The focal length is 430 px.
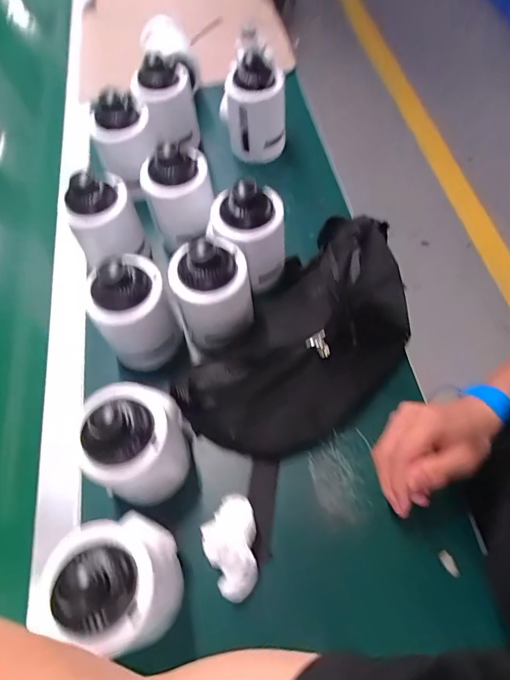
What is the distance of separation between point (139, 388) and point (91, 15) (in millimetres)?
583

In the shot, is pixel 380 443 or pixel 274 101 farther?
pixel 274 101

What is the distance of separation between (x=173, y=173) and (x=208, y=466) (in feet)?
1.065

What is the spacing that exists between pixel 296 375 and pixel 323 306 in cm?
9.7

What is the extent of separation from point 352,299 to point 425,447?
15.0cm

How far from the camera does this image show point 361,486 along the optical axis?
394mm

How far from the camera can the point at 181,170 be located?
0.456 metres

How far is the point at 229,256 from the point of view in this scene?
1.334ft

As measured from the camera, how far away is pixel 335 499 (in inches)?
15.48

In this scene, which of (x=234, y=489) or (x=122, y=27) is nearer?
(x=234, y=489)

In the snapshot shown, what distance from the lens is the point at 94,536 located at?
0.298m

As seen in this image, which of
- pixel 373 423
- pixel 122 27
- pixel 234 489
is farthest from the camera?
pixel 122 27

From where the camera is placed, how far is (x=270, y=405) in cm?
39.8

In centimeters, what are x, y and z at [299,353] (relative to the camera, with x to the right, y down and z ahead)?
(4.2, 1.3, 41.1)

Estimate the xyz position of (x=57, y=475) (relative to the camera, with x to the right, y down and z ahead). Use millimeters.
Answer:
(-289, 198, 627)

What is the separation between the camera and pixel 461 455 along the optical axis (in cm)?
33.5

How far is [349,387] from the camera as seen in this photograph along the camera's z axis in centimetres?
42.0

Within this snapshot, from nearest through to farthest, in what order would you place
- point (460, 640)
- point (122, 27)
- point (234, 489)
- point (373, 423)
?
point (460, 640) < point (373, 423) < point (234, 489) < point (122, 27)

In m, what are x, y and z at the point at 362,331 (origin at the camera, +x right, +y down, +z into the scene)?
(0.106, -0.008, 0.423)

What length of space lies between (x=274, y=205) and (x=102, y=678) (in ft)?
1.267

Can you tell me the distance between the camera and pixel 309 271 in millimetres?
468

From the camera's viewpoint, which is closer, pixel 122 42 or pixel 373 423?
pixel 373 423

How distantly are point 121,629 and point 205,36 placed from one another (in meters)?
0.843
